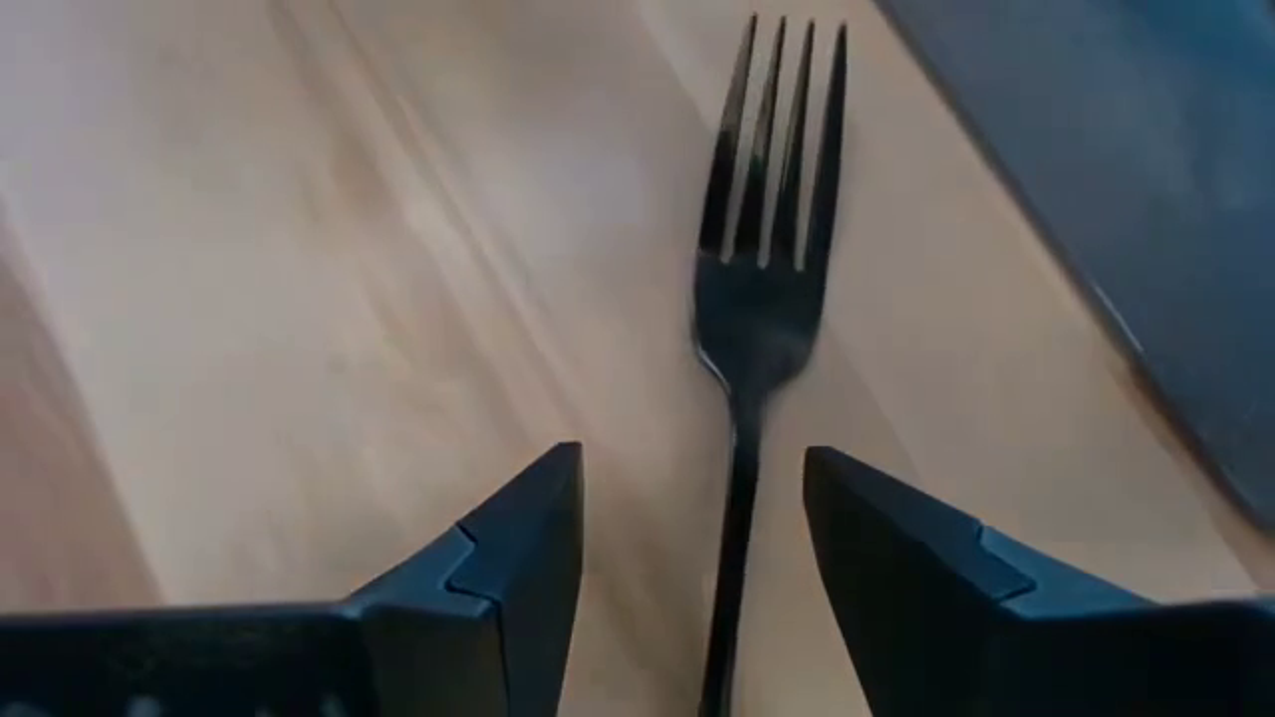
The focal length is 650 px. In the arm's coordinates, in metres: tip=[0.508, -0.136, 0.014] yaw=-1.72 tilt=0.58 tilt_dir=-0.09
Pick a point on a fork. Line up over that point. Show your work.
Fork: at (760, 291)
Going straight down, the gripper lands at: (707, 472)
Offset right in the picture ≈ 0.010 m
Offset up in the picture ≈ 0.034 m
Picture right, in the arm's axes = (cos(yaw), sin(yaw)) = (cos(-1.72), sin(-1.72)) = (-0.149, -0.989)
Picture up, in the arm's axes = (-sin(yaw), cos(yaw)) = (0.989, -0.149)
Move = offset right × picture right + offset up × picture up = 0.010 × (-0.149, -0.989) + 0.034 × (0.989, -0.149) = (0.032, -0.015) m
New position = tip + move = (0.508, -0.136) + (0.032, -0.015) = (0.540, -0.151) m
Distance to move = √(0.032² + (-0.015)²) = 0.035 m
Already lined up (within 0.02 m)? 0.035 ≥ 0.02, so no
